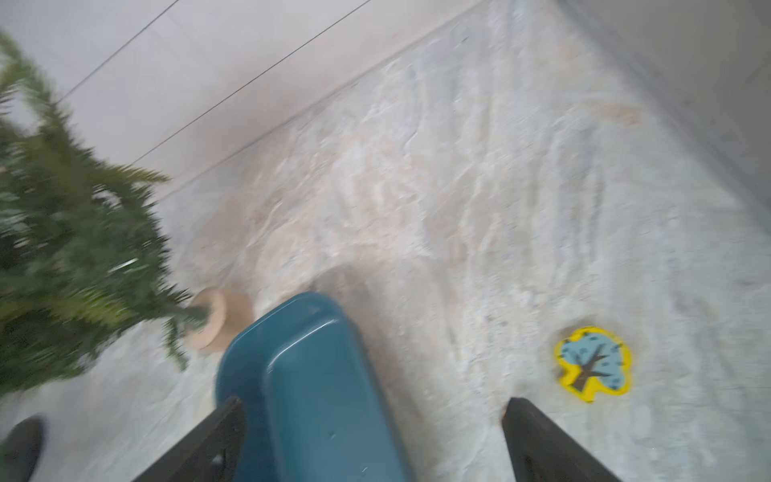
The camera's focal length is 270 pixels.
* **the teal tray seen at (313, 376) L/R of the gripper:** Left.
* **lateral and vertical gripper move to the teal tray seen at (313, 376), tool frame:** 7.4 centimeters left, 17.4 centimeters down.
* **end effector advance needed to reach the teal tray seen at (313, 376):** 16.4 centimeters.
